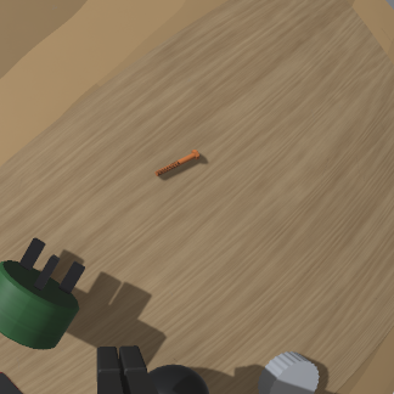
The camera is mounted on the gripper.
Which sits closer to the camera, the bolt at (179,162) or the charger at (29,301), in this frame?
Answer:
the charger
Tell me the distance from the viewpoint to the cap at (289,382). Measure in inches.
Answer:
6.9 inches
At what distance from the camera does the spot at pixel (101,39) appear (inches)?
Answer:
6.7 inches
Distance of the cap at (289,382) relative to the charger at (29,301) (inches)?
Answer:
6.0 inches
